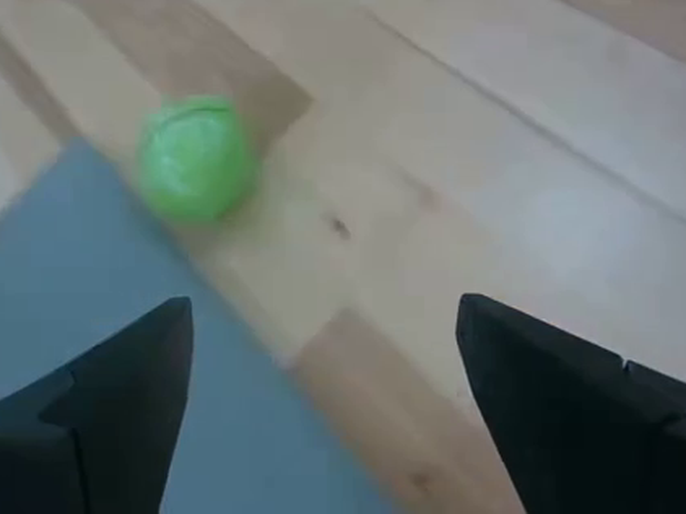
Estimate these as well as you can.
The light green toy — how wide is it in reality? (Unit: meters) Just the number. -> 0.048
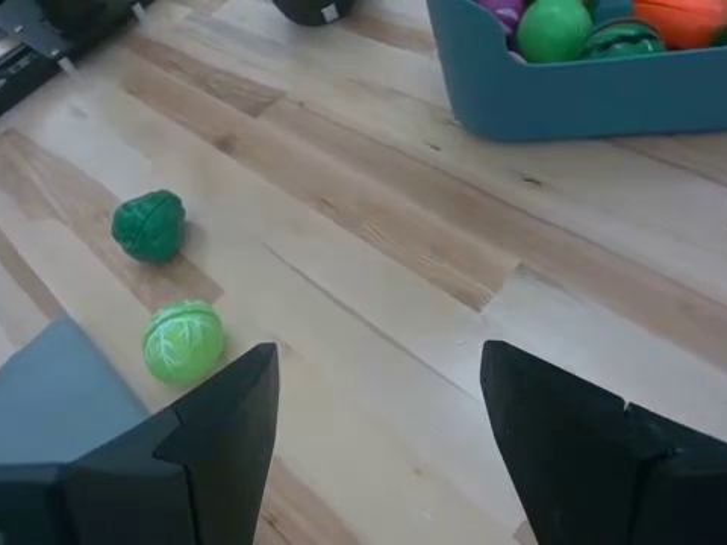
The dark green broccoli-like toy at 149,217 — how wide is it in reality? (Unit: meters) Just the number. -> 0.049
